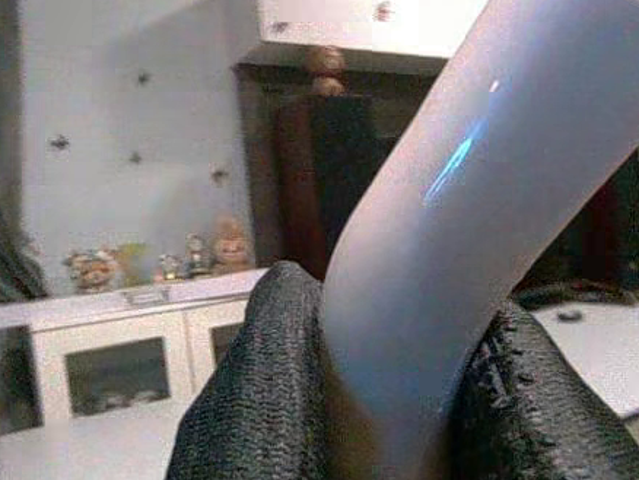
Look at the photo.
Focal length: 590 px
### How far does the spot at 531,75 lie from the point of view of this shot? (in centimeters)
The spot at 531,75 sits about 6.5 centimeters away.

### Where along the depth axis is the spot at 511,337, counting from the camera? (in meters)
It's 0.071 meters away.

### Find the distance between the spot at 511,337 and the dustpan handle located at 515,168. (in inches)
The distance is about 0.8 inches.

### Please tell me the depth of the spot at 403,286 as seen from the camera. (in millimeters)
69 millimeters from the camera.

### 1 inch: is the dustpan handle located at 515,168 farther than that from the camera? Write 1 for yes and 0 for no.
1

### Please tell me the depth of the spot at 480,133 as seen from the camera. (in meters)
It's about 0.066 meters away.

